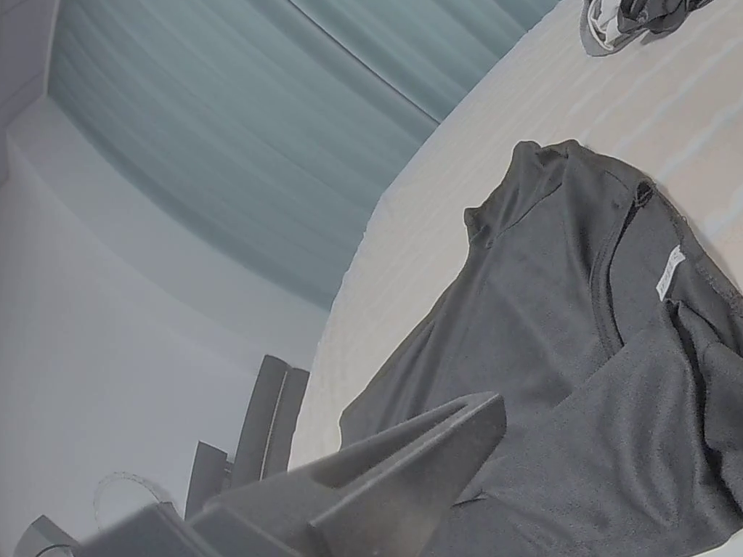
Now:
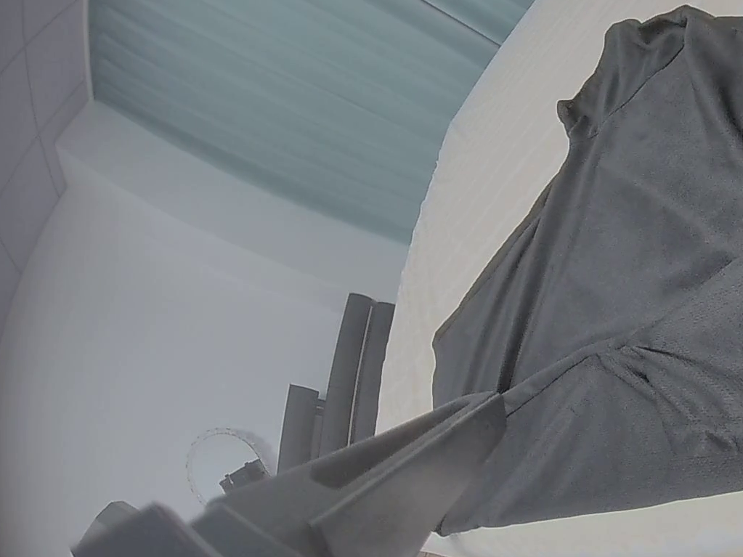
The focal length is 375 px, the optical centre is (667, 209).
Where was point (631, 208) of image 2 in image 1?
[505, 323]
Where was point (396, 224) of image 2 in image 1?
[320, 289]
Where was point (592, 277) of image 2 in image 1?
[470, 380]
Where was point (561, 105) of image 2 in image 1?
[468, 212]
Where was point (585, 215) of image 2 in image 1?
[472, 322]
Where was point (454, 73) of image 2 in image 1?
[392, 144]
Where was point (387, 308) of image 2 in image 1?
[301, 375]
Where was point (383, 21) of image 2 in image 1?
[330, 84]
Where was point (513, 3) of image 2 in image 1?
[455, 84]
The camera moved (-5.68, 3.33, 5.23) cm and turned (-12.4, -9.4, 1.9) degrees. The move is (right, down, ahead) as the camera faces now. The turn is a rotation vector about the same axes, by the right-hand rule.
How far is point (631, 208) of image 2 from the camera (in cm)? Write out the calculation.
Same point in image 1: (505, 323)
Lens distortion: too large to triangulate
Depth ≈ 27.3 cm
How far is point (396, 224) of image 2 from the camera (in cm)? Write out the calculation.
Same point in image 1: (320, 289)
Lens distortion: too large to triangulate
Depth ≈ 221.5 cm
